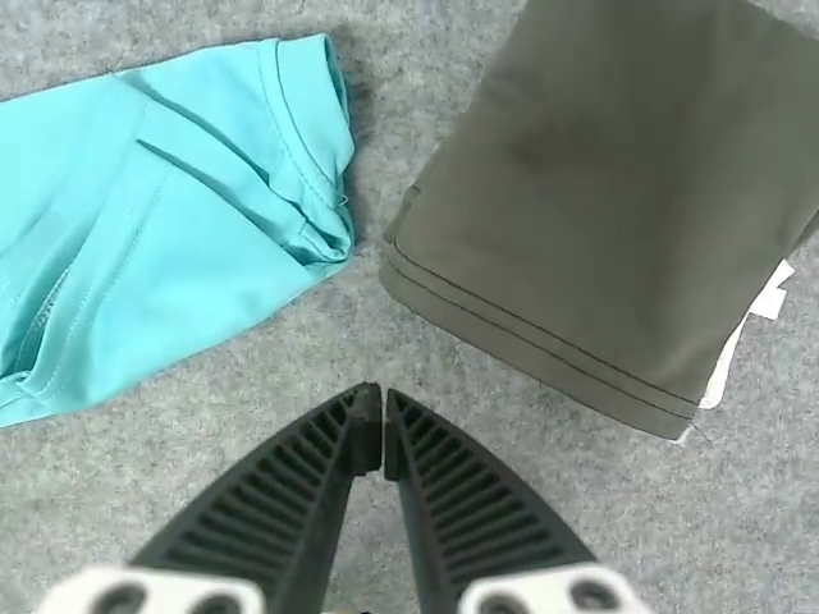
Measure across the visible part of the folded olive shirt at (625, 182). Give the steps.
Actual span ≈ 13.5 cm
Edges: (478, 89), (770, 273)
Span in pixels = √((770 - 478)² + (273 - 89)²) = 345 px
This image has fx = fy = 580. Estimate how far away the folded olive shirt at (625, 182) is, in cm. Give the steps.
Distance from the camera = focal length · actual span / span in pixels = 580 · 13.5 / 345 = 22.7 cm
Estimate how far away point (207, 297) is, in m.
0.246
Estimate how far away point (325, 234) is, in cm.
25.4
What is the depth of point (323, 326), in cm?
27.0
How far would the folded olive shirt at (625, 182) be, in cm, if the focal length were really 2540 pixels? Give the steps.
Distance from the camera = focal length · actual span / span in pixels = 2540 · 13.5 / 345 = 99.4 cm
